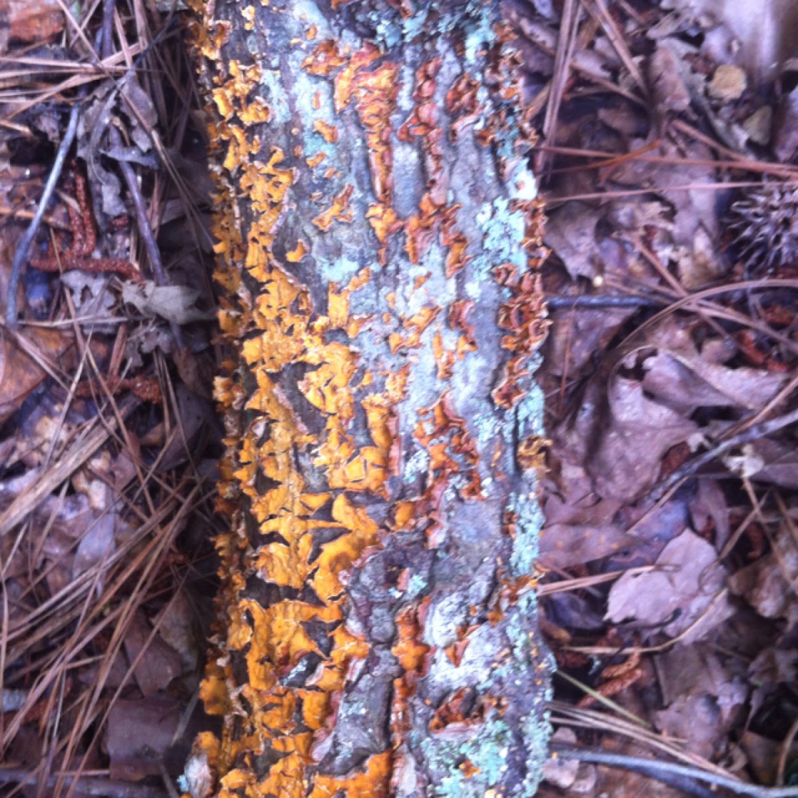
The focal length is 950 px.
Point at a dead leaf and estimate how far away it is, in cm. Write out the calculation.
Location: (701, 376)
Endpoints: (646, 358), (771, 396)
Size in the image = √((771 - 646)² + (396 - 358)²) = 131 px
Physical size ≈ 4.8 cm
Distance from the camera = focal length × physical size / size in the image = 950 × 4.8 / 131 = 34.8 cm
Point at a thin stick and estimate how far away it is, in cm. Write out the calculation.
Location: (37, 218)
Endpoints: (5, 322), (77, 103)
Size in the image = √((77 - 5)² + (322 - 103)²) = 231 px
Physical size ≈ 8.7 cm
Distance from the camera = focal length × physical size / size in the image = 950 × 8.7 / 231 = 35.8 cm
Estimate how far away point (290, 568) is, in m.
0.287
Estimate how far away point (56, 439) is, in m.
0.368
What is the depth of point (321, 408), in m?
0.287
